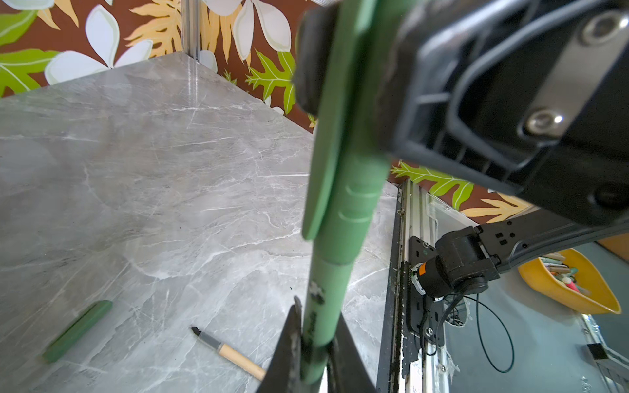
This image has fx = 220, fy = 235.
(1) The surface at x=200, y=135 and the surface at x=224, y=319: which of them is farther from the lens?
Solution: The surface at x=200, y=135.
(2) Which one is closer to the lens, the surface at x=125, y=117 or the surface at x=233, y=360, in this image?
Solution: The surface at x=233, y=360.
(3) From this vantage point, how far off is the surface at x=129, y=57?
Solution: 50.5 cm.
